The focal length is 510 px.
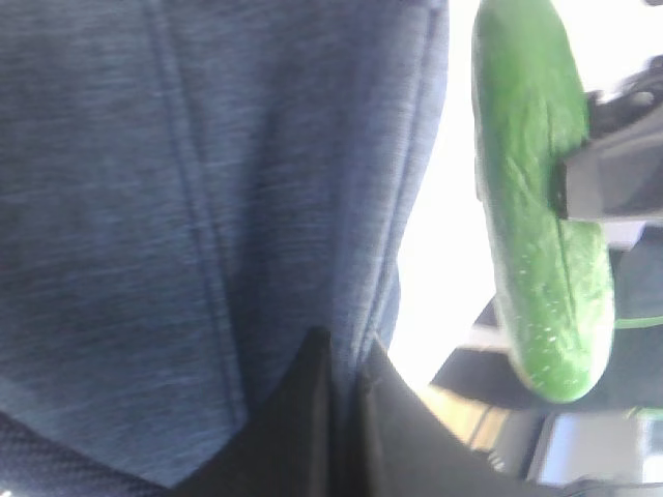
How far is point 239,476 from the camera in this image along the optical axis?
0.211 ft

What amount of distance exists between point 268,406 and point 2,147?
0.282ft

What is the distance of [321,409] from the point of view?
8.5 centimetres

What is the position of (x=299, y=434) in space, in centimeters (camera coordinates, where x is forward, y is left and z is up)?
(7.5, 0.5, -3.0)

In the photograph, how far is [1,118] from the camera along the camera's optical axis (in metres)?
0.116

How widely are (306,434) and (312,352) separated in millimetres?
27

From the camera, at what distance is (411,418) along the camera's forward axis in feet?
0.262

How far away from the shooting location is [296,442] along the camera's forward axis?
0.073 meters

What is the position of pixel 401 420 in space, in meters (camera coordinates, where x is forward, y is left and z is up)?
(0.079, -0.011, -0.029)

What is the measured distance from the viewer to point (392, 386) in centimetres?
8.9

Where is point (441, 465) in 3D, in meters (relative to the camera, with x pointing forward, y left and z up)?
(0.067, -0.014, -0.031)

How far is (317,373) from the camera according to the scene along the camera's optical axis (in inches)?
3.70

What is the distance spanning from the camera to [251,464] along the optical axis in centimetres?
6.7

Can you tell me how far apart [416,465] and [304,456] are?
15mm

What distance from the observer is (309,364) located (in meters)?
0.097
